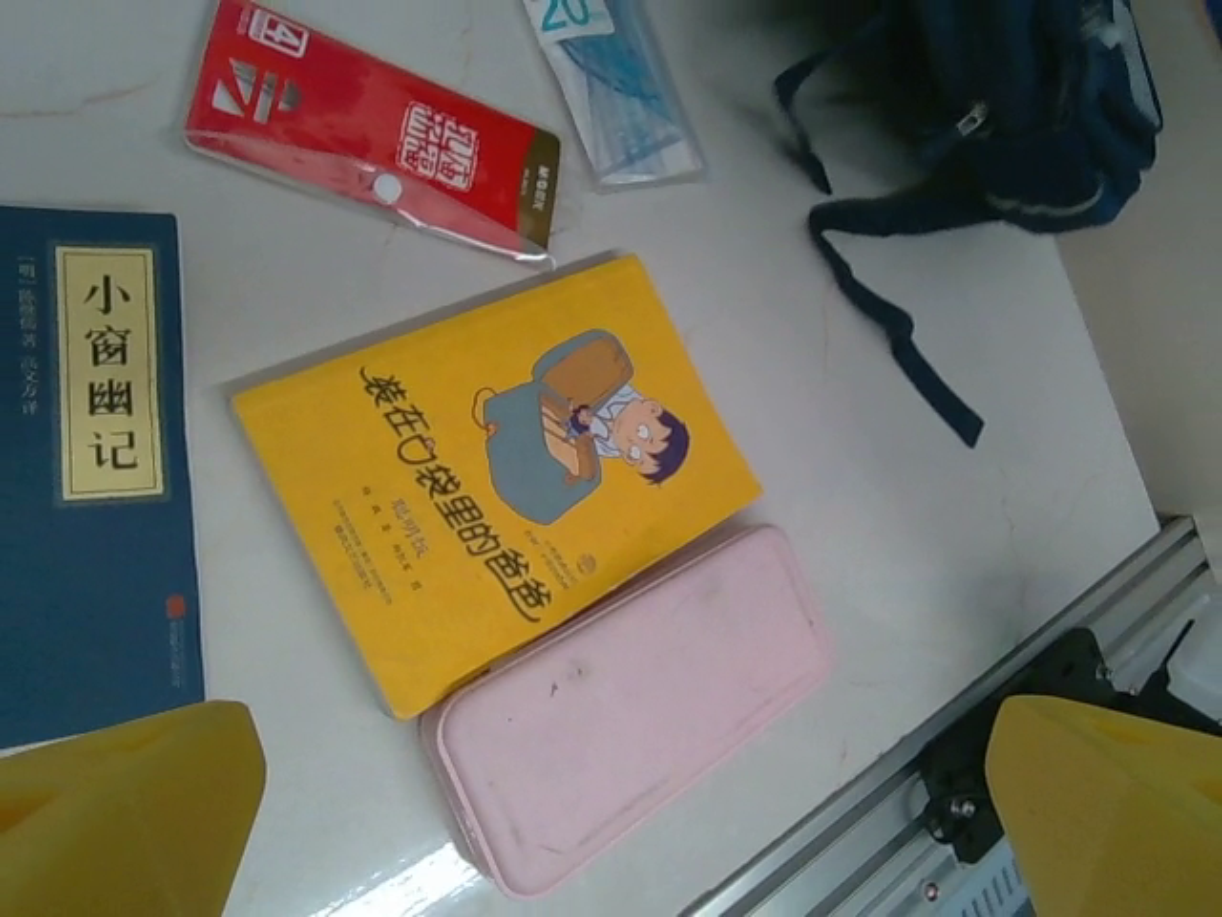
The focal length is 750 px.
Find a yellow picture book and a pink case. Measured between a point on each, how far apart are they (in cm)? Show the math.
Yellow picture book: at (482, 469), depth ≈ 32.8 cm
Pink case: at (575, 740), depth ≈ 31.1 cm
Gap across the image ≈ 12.0 cm
Depth gap = 32.8 - 31.1 = 1.7 cm
Straight-line distance = √(gap across the image² + depth gap²) = √(12.0² + 1.7²) = 12.1 cm
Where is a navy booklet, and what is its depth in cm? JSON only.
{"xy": [100, 591], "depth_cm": 25.5}
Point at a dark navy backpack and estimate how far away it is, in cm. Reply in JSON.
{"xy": [1033, 96], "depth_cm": 40.3}
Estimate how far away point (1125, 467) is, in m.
0.62
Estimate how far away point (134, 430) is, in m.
0.27
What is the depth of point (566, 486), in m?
0.34
